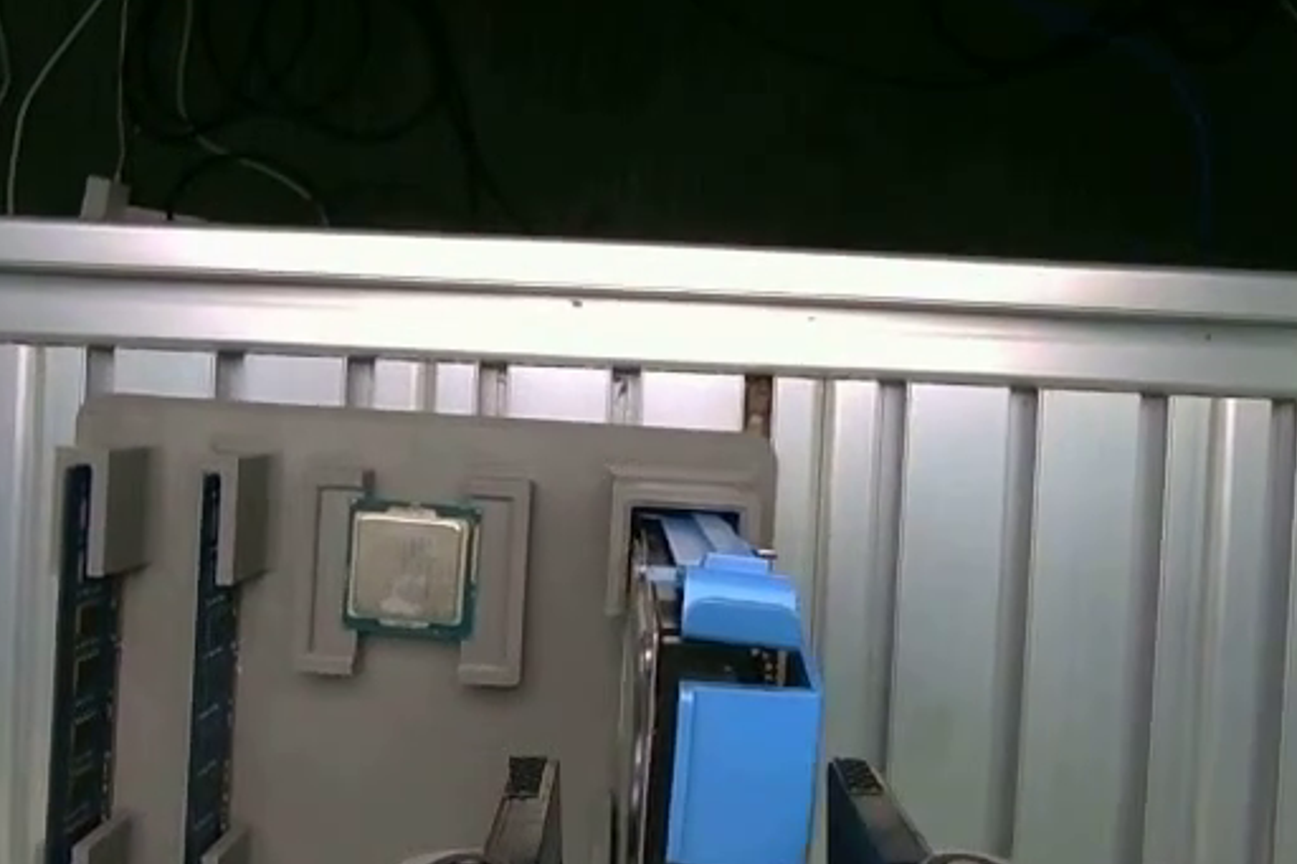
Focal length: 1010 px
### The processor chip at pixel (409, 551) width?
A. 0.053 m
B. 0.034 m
B.

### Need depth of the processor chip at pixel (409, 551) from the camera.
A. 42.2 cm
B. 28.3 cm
B.

